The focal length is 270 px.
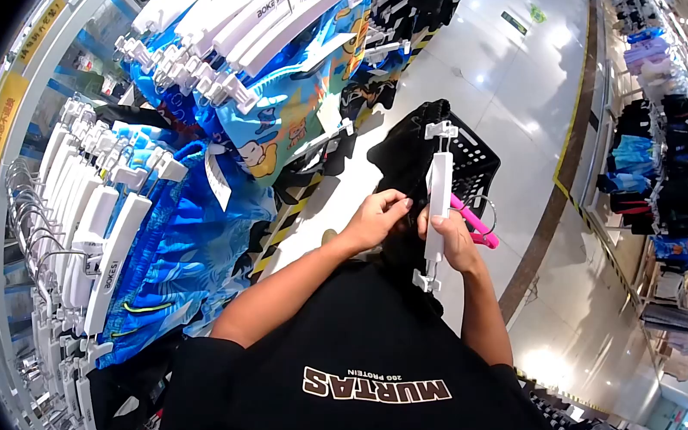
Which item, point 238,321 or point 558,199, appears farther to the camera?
point 558,199

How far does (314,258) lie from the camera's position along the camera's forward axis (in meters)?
0.38

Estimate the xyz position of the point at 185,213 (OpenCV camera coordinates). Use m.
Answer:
(-0.209, -0.006, 0.304)

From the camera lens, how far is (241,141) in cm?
30.3

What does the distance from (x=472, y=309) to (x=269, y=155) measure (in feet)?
1.32

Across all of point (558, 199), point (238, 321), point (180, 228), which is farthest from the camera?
point (558, 199)

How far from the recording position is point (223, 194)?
12.62 inches

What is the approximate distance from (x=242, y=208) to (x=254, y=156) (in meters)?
0.15

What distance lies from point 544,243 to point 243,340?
2.23 metres

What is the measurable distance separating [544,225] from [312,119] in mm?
2095

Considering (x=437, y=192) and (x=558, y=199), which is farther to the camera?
(x=558, y=199)

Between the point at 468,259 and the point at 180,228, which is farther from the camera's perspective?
the point at 468,259

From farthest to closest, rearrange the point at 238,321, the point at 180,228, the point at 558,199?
the point at 558,199 → the point at 238,321 → the point at 180,228

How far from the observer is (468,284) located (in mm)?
378

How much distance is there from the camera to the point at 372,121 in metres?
1.60

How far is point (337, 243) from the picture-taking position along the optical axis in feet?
1.25

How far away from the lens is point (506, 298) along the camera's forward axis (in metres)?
1.64

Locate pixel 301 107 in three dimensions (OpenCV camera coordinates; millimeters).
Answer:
(-66, -162, 373)

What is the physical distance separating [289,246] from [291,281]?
119.4 cm

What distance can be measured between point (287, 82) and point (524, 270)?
2.07m

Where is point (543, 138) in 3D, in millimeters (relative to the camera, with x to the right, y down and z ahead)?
(1685, -703, 1729)

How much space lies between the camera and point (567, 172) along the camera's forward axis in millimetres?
1741

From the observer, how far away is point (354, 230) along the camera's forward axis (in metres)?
0.39
